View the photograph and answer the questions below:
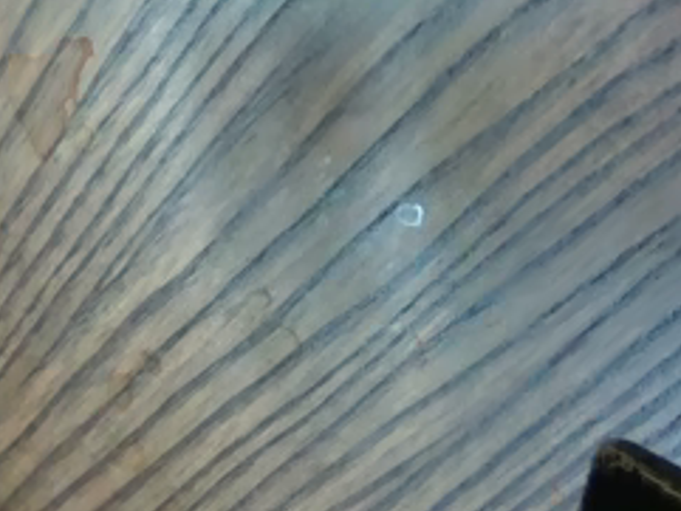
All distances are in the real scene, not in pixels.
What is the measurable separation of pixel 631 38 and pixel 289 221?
0.226 ft

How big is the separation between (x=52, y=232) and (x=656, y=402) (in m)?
0.123

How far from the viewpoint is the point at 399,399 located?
19.5 cm

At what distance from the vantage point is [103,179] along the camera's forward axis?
19.1cm

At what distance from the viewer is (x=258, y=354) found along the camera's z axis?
19.8 centimetres

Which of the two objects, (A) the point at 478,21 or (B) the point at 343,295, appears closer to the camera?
(A) the point at 478,21

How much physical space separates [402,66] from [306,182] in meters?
0.029

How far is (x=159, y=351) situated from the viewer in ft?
0.664

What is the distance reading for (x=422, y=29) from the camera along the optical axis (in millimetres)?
168

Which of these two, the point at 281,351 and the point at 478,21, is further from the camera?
the point at 281,351

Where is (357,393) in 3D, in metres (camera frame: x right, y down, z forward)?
(0.002, 0.028, 0.197)

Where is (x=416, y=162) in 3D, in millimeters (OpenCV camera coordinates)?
(13, -18, 177)

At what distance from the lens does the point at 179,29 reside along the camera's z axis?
0.576ft

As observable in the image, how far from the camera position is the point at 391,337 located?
19.1cm

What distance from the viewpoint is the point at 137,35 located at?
0.583 ft

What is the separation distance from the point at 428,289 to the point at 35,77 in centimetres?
9.1

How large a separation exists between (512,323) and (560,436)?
0.024m

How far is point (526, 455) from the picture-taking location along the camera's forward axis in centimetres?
19.4

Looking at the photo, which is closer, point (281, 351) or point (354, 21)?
point (354, 21)

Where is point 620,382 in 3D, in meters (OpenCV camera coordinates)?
(0.049, 0.022, 0.185)
